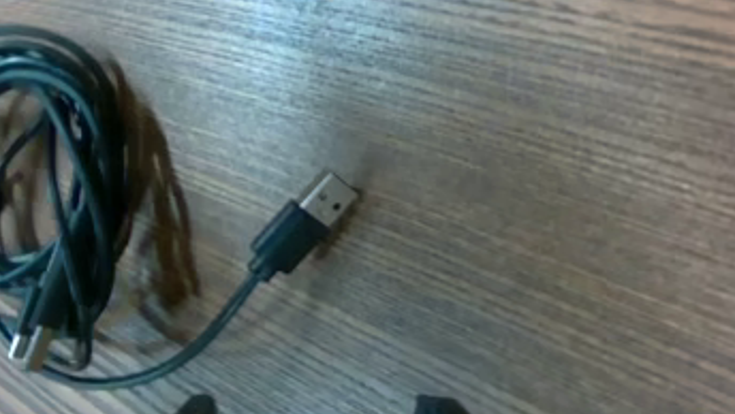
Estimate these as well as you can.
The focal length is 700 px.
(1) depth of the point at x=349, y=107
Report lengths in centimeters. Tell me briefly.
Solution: I'd estimate 18.9 cm.
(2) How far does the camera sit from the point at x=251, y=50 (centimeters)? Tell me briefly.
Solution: The camera is 20.6 cm from the point at x=251, y=50.
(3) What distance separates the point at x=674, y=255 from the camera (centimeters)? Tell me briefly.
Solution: That's 14.9 cm.
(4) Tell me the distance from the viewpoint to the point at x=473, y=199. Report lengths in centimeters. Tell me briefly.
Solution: Approximately 17.1 cm.
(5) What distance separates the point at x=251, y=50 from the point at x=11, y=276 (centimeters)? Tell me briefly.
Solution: The distance is about 11.6 cm.
